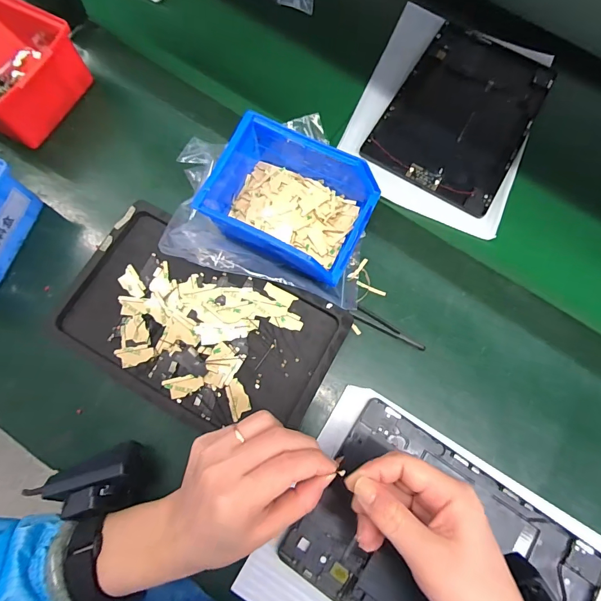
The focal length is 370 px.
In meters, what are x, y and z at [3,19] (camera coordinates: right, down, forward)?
(-0.356, -0.336, 0.441)

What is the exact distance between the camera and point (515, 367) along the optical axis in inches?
14.00

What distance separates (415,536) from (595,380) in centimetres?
27.0

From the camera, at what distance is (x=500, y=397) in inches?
13.81

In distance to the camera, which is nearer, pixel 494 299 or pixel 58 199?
pixel 494 299

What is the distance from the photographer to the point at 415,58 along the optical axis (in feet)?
1.479

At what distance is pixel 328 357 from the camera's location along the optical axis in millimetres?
335

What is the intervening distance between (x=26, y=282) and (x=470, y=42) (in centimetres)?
61.7

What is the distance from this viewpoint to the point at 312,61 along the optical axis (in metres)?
0.481

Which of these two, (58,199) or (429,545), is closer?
(429,545)

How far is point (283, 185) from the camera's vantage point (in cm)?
36.5

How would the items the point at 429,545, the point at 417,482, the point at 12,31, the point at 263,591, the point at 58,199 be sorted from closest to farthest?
the point at 429,545 < the point at 417,482 < the point at 263,591 < the point at 58,199 < the point at 12,31

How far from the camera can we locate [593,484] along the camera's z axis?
0.334 meters

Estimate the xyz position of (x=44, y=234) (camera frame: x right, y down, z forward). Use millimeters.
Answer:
(-285, -73, 409)

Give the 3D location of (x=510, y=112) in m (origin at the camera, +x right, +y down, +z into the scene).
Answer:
(0.253, -0.226, 0.443)

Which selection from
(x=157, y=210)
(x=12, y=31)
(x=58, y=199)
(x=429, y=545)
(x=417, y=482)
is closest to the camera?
(x=429, y=545)

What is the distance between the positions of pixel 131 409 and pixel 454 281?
0.335 meters

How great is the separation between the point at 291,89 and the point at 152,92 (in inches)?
6.66

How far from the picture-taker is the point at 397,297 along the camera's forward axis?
0.370 metres

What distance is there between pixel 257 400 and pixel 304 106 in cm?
36.6

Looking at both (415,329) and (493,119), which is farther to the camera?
(493,119)

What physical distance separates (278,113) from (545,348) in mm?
401

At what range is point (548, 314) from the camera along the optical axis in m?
0.369
